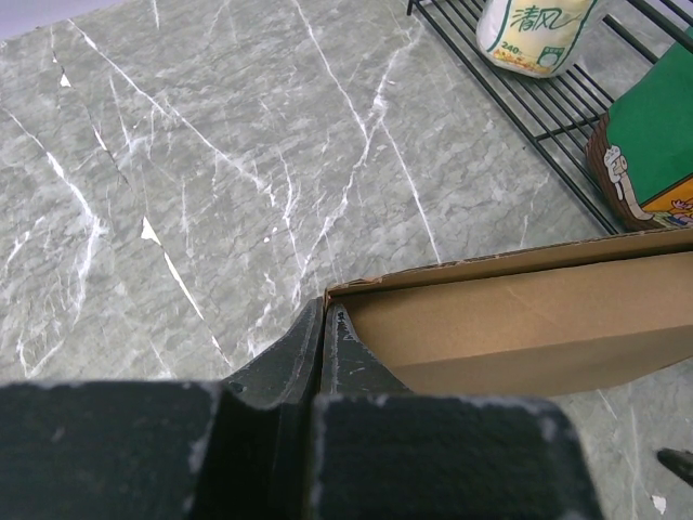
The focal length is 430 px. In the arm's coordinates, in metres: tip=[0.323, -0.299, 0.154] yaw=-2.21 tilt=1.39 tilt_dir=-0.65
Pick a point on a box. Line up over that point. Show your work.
Box: pixel (566, 319)
Spot straight below the gripper: (324, 397)
Offset right in the picture: about 0.093 m
Offset up in the picture: about 0.006 m
Picture right, in the arm's axes = (cos(yaw), sin(yaw)) = (cos(-2.21), sin(-2.21)) = (-0.597, -0.803)
Picture up, in the arm's axes = (-sin(yaw), cos(yaw)) = (0.803, -0.597)
Move = offset right * picture right + offset up * picture up = 0.093 * (-0.597, -0.803) + 0.006 * (0.803, -0.597) = (-0.051, -0.078) m
Target = tip + move = (0.323, -0.299) + (-0.051, -0.078) = (0.272, -0.377) m
Distance to move = sqrt((-0.051)^2 + (-0.078)^2) = 0.093 m
Lined up before moving (within 0.02 m)? 0.093 >= 0.02, so no
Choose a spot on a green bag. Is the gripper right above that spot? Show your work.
Green bag: pixel (639, 151)
Spot straight below the gripper: (324, 397)
Offset right in the picture: about 0.213 m
Offset up in the picture: about 0.157 m
Picture right, in the arm's axes = (cos(yaw), sin(yaw)) = (cos(-2.21), sin(-2.21)) = (-0.597, -0.803)
Picture up, in the arm's axes = (-sin(yaw), cos(yaw)) = (0.803, -0.597)
Move = offset right * picture right + offset up * picture up = 0.213 * (-0.597, -0.803) + 0.157 * (0.803, -0.597) = (-0.001, -0.265) m
Target = tip + move = (0.323, -0.299) + (-0.001, -0.265) = (0.322, -0.564) m
Distance to move = sqrt((-0.001)^2 + (-0.265)^2) = 0.265 m
Lined up (within 0.02 m)? 0.265 >= 0.02, so no
